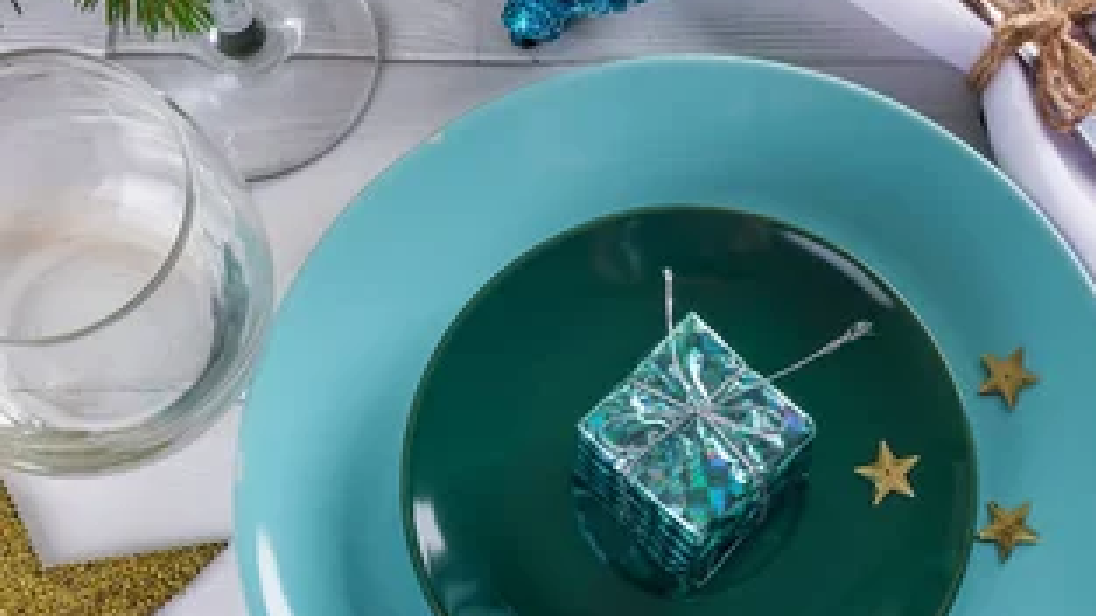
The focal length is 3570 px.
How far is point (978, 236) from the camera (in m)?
1.052
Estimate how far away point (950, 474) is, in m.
1.010
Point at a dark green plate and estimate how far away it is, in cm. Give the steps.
Pixel: (782, 582)
Opposite edges: (418, 393), (950, 596)
Apparent span = √((950 − 418)² + (596 − 393)²) = 569 px
Actual span ≈ 16.2 cm
Depth = focal length × actual span / apparent span = 3570 × 16.2 / 569 = 101.6 cm
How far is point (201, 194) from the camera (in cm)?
100.4
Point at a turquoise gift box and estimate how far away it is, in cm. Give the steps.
Pixel: (691, 453)
Opposite edges: (660, 586), (723, 337)
Apparent span = √((723 − 660)² + (586 − 337)²) = 257 px
Actual span ≈ 7.1 cm
Depth = focal length × actual span / apparent span = 3570 × 7.1 / 257 = 98.6 cm
